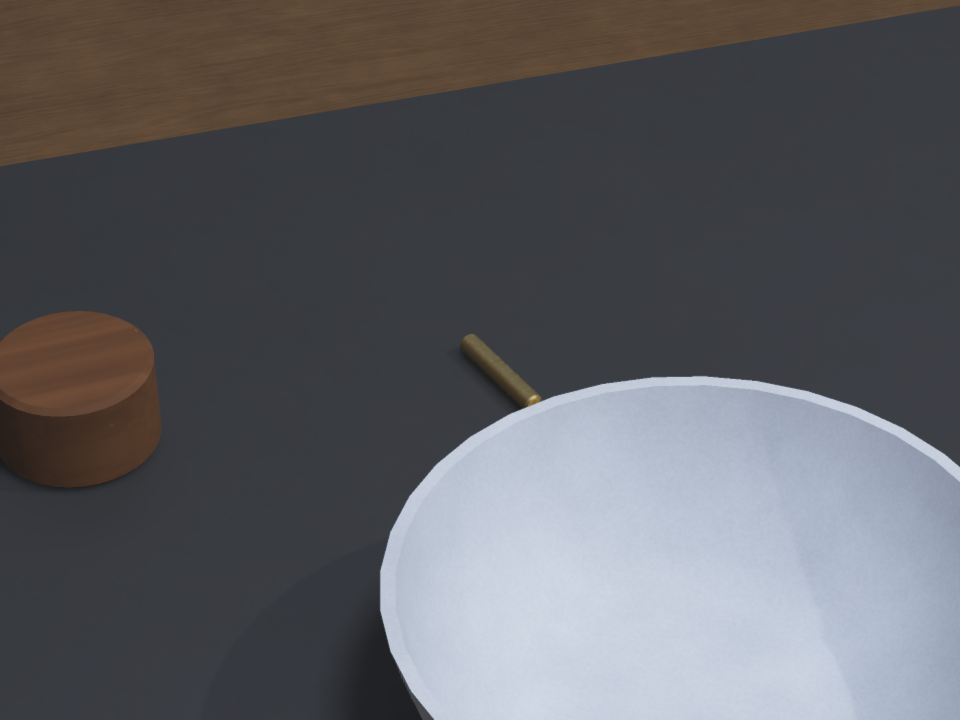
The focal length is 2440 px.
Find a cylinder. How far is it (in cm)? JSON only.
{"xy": [77, 399], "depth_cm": 55.6}
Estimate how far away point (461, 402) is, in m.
0.593
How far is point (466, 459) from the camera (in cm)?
51.5
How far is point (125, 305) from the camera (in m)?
0.624
